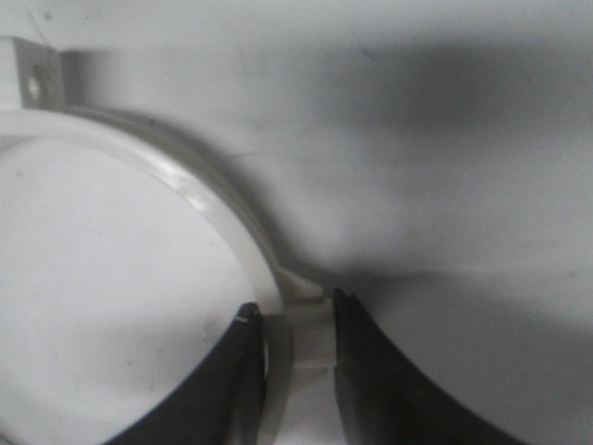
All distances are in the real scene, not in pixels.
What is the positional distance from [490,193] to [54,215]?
12.2 cm

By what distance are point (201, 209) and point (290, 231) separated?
30mm

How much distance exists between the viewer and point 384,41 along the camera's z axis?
0.12m

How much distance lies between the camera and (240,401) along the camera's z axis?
0.08 meters

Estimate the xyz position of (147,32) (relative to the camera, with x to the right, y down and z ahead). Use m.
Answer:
(-0.038, -0.047, 0.121)

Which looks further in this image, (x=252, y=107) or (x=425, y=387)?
(x=252, y=107)

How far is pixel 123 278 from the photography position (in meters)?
0.13

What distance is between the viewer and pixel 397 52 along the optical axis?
0.385 feet

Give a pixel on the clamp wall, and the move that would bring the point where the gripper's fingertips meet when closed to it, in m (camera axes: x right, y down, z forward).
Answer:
[214,209], offset (-0.021, -0.033, -0.010)

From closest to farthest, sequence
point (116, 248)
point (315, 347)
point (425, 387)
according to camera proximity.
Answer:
point (425, 387)
point (315, 347)
point (116, 248)

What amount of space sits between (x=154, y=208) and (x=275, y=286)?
4.5 cm

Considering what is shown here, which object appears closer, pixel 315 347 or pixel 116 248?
pixel 315 347

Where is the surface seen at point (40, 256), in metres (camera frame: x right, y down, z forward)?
(-0.074, 0.013, 0.135)

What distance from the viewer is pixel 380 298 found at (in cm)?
12.9

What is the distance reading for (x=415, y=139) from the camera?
0.396 ft

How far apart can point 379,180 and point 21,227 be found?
0.340 ft

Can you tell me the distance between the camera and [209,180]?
0.360ft

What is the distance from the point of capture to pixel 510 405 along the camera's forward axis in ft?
0.43
